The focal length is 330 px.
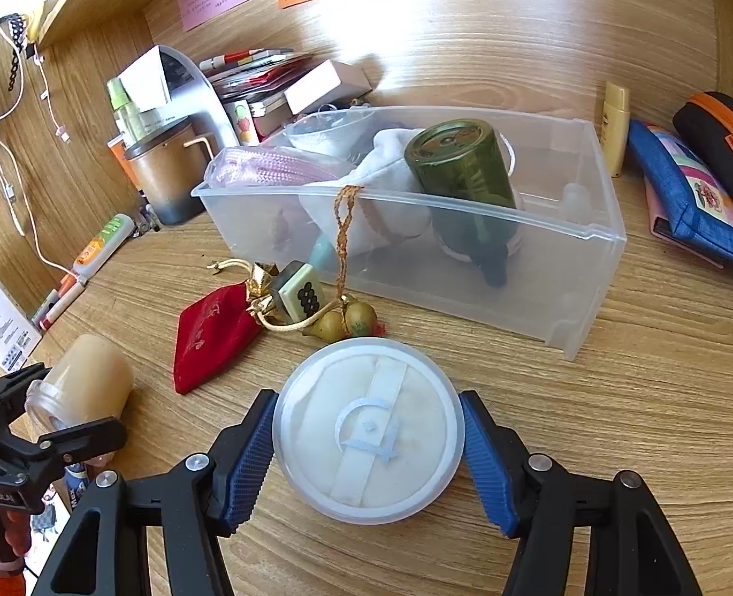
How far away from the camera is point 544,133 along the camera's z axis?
0.21 m

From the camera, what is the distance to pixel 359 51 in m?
0.32

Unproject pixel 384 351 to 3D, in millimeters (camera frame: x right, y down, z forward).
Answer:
(6, 18, 113)

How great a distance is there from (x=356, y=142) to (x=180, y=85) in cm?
22.6

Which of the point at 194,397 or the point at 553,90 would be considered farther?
the point at 553,90

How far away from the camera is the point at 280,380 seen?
0.564 feet

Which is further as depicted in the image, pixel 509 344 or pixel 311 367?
pixel 509 344

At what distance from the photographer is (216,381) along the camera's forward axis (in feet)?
0.58

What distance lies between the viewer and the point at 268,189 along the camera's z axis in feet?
0.56

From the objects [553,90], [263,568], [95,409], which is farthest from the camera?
[553,90]

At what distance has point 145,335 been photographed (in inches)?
8.76

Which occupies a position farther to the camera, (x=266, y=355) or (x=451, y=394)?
(x=266, y=355)

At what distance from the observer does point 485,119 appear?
0.730 feet

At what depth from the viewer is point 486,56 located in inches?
10.76

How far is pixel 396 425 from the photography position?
10.1 cm

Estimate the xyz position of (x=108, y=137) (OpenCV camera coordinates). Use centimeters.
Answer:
(-39.3, -25.3, 34.6)

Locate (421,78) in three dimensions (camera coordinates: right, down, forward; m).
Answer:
(0.064, -0.257, 0.321)

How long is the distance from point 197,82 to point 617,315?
43.0 centimetres

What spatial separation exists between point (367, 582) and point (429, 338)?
12.5 centimetres

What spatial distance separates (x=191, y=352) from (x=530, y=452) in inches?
7.51

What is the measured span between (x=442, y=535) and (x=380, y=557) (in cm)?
2.6

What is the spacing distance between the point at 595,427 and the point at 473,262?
9.8cm

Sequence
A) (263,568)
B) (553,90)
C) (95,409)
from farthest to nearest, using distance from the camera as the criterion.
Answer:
1. (553,90)
2. (95,409)
3. (263,568)
